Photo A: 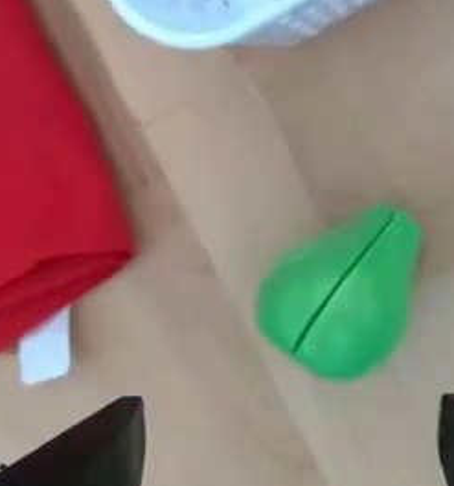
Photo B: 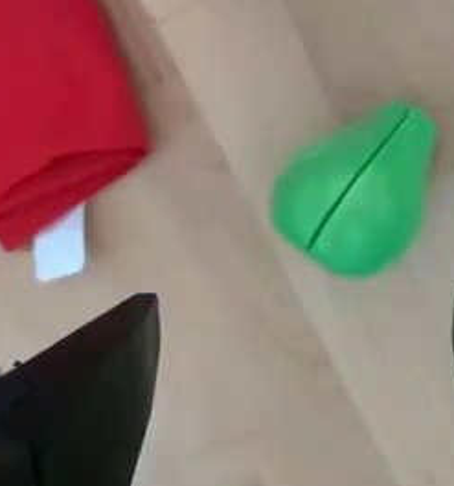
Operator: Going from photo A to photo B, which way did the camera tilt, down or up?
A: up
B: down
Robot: B
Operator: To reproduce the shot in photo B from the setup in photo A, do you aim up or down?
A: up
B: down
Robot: B
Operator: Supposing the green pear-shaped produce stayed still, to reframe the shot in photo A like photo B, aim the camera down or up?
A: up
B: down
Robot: B
